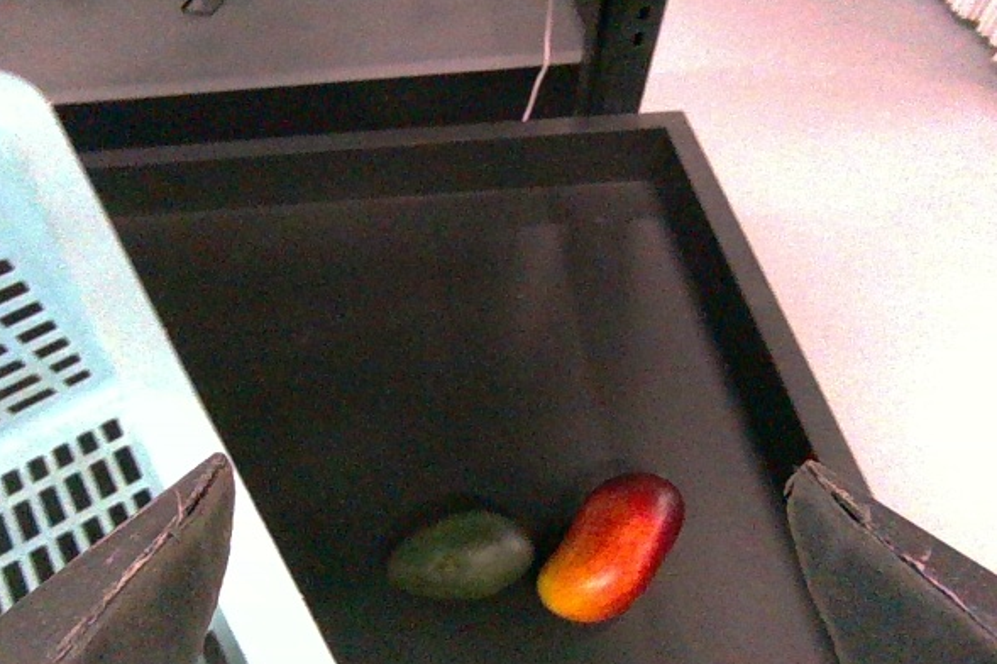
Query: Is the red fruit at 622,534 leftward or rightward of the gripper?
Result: Should be right.
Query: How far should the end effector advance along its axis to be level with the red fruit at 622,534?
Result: Looks like 246mm.
